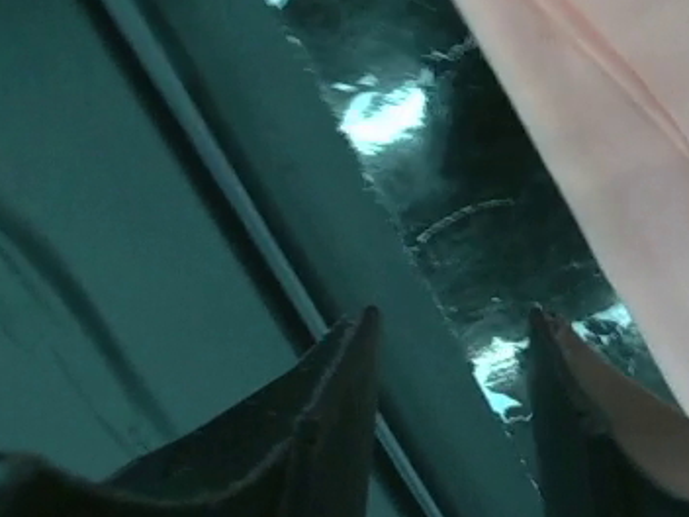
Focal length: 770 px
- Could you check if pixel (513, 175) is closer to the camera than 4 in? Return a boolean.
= false
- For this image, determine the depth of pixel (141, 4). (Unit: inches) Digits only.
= 7.6
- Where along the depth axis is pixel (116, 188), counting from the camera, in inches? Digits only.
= 8.4
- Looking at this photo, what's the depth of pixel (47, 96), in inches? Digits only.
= 8.1
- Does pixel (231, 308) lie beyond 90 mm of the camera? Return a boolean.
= true
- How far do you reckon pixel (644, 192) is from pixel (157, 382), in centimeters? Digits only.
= 15.0
